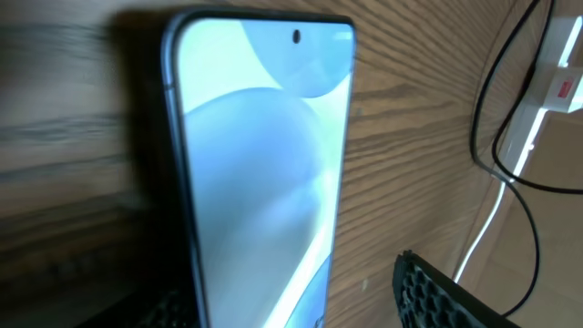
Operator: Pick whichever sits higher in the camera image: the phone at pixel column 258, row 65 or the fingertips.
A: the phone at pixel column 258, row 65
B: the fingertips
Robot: A
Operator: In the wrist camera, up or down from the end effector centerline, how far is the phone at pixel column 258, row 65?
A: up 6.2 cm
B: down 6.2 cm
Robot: A
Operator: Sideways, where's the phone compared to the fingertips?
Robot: Left 0.7 cm.
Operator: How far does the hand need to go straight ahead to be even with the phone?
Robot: 0.6 cm.
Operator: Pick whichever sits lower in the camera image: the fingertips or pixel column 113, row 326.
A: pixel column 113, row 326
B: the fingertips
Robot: A
